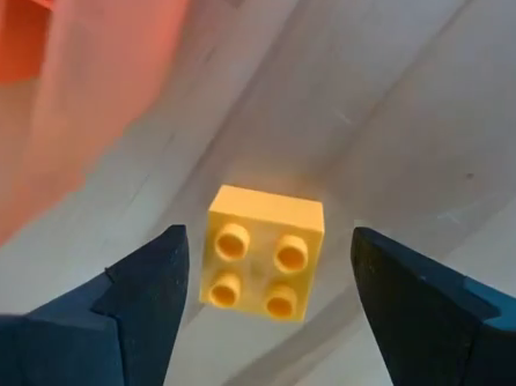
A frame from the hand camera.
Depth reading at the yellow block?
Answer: 10.1 centimetres.
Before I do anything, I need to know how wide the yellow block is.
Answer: 3.0 centimetres.
